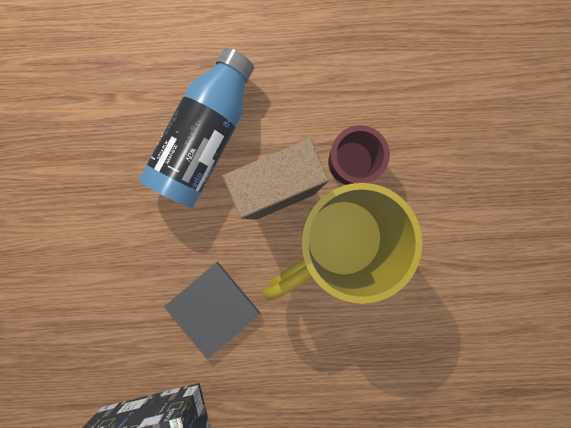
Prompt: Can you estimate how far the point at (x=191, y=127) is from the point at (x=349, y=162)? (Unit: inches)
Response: 5.6 inches

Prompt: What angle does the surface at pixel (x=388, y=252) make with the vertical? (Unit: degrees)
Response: 4 degrees

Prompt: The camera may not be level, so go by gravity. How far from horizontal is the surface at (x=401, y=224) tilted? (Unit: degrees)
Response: 87 degrees

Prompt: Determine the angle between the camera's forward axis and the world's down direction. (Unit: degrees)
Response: 1 degree

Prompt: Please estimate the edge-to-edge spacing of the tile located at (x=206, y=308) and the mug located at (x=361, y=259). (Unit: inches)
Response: 1.3 inches

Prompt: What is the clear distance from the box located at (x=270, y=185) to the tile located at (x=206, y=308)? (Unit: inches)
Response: 2.0 inches

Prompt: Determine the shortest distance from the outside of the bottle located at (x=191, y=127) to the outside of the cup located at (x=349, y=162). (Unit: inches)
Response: 3.2 inches

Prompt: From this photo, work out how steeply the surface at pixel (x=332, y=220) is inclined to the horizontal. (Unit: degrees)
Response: 0 degrees

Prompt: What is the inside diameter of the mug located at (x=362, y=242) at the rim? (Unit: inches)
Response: 2.9 inches

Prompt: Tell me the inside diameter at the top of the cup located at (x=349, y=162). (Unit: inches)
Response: 1.5 inches

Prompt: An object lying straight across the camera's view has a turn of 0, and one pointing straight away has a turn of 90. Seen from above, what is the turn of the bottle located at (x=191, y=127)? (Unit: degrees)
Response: 62 degrees

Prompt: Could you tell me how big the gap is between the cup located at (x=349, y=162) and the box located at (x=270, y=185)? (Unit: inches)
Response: 0.8 inches

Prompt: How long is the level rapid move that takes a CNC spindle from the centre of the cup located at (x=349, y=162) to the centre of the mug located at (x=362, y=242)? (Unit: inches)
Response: 2.8 inches

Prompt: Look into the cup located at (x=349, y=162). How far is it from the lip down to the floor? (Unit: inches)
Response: 1.4 inches

